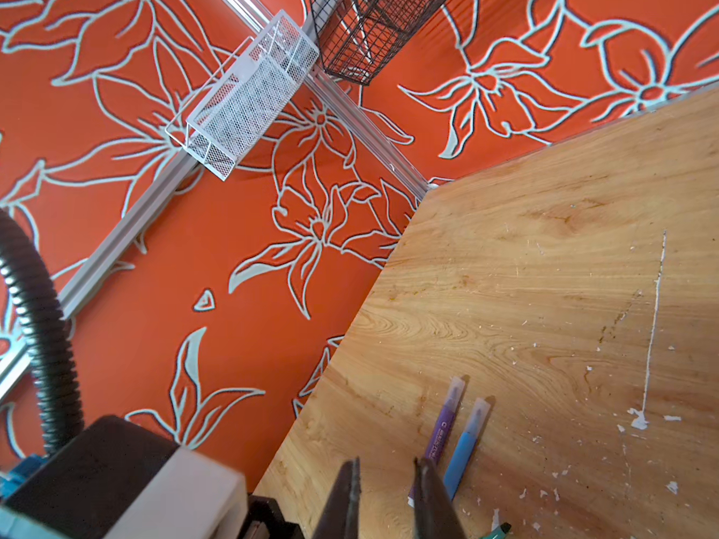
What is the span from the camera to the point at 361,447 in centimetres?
50.2

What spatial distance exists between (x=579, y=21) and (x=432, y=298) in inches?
15.57

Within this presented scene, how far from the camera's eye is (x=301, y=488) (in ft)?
1.83

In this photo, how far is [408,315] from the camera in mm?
602

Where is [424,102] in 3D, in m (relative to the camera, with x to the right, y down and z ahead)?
(0.127, -0.299, 0.682)

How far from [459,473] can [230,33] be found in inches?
32.01

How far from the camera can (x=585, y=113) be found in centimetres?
51.3

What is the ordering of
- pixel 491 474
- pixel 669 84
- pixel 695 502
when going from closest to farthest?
pixel 695 502 → pixel 491 474 → pixel 669 84

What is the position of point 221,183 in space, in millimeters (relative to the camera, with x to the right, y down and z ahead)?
(-262, -154, 717)

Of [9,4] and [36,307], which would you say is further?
[9,4]

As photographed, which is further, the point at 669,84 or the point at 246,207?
the point at 246,207

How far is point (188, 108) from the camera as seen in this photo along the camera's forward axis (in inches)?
27.54

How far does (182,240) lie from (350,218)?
34.0 centimetres

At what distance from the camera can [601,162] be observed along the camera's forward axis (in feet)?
1.45

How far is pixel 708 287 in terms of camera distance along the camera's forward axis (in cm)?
26.4

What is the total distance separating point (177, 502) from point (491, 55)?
619mm

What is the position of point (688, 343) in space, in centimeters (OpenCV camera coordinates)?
(25.1, 5.3, 25.4)

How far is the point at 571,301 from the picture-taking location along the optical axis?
35.9 centimetres

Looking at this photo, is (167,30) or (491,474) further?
(167,30)

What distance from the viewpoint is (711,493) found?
202mm

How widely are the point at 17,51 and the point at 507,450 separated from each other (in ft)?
2.83

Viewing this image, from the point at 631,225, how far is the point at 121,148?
766 mm

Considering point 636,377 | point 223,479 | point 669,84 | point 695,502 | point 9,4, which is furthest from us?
point 9,4
